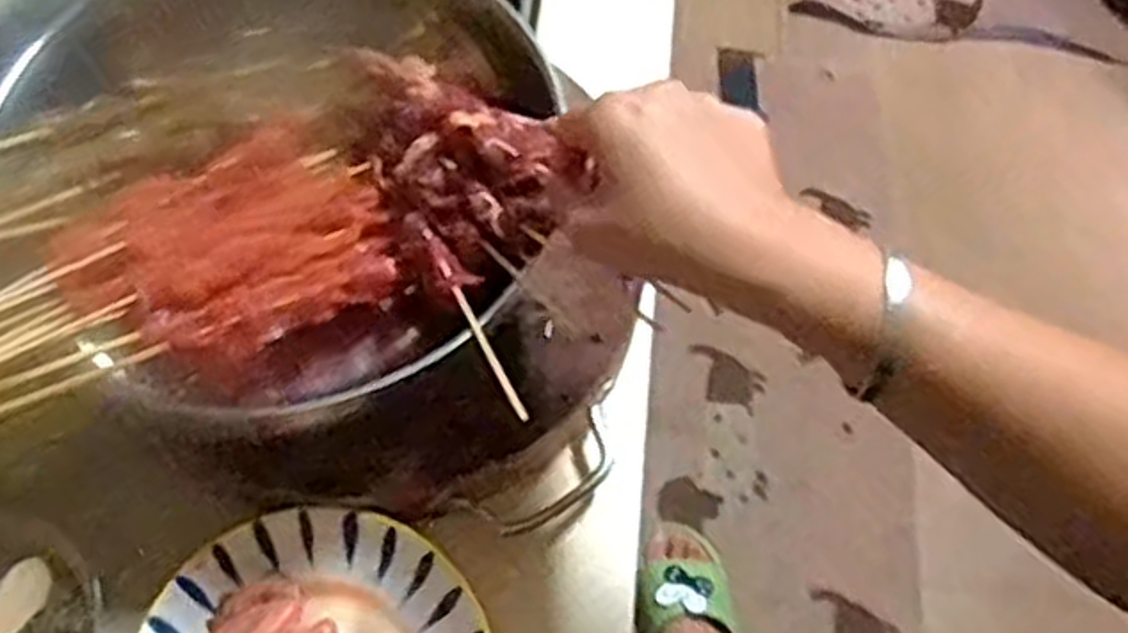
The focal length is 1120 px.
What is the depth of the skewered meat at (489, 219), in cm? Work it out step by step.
Endpoints: (365, 57), (577, 196)
Real span: about 12.7 cm
Span in the image = sqrt((577 - 365)^2 + (196 - 57)^2) = 254 px
Distance = focal length * real span / span in the image = 1120 * 12.7 / 254 = 56.0 cm
